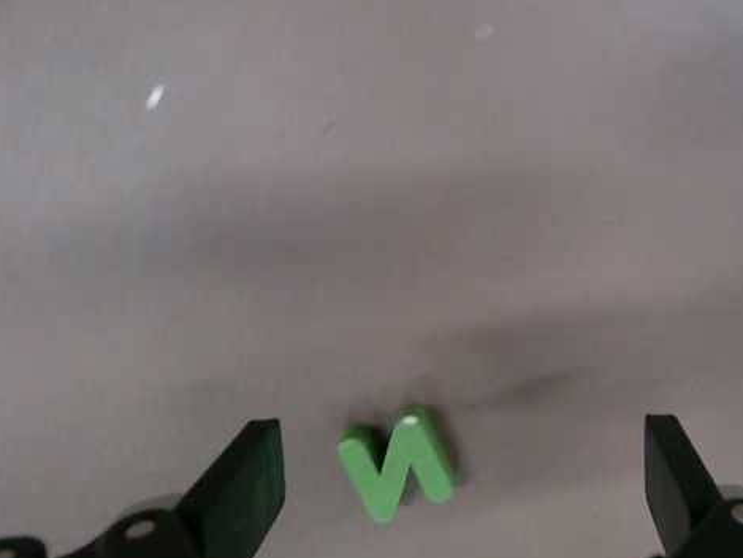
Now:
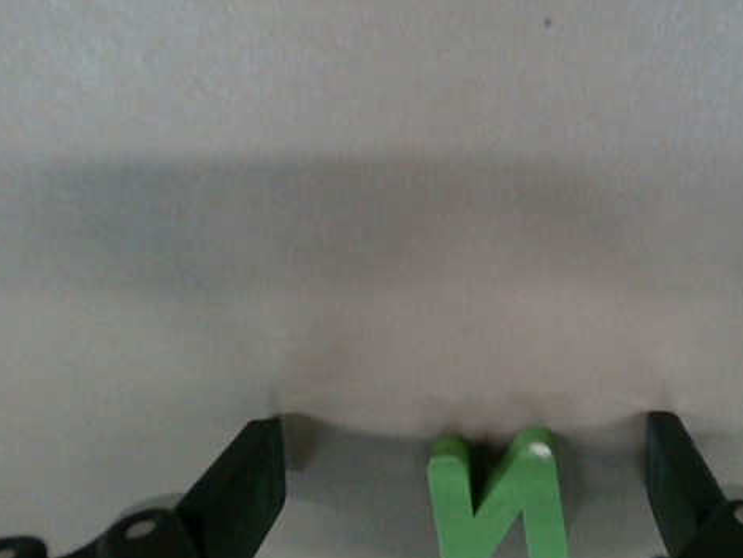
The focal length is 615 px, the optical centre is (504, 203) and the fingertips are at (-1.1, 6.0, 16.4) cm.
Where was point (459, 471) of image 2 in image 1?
[361, 446]
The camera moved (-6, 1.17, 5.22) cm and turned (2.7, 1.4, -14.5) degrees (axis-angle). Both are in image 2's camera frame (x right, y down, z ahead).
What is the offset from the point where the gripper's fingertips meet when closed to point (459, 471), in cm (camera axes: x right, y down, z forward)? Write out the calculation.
Same point in image 1: (361, 446)
Lens distortion: small
With the camera's turn undone = (361, 446) rotated by (-2.7, -1.4, 14.5) degrees = (281, 435)
Disparity in x = 281 - 459 = -178 px
Pixels from centre = 281 - 504 = -223 px
Depth = (focal length · move right - pixels from centre · move ahead) / disparity = (615 · (-6) - (-223) · 5.22) / (-178) = (-3690 - (-1164.06)) / (-178) = -2525.94 / (-178) = 14.2 cm
Right of the camera = (x - centre x) · depth / focal length = (459 - 504) · 14.2 / 615 = -1.0 cm
Down from the camera = (y - centre y) · depth / focal length = (471 - 203) · 14.2 / 615 = 6.2 cm
From the fingertips = (right, down, depth) - fingertips = (-1.0, 6.2, 14.2) - (-1.1, 6.0, 16.4) = (0.1, 0.2, -2.2) cm
Between the fingers? yes
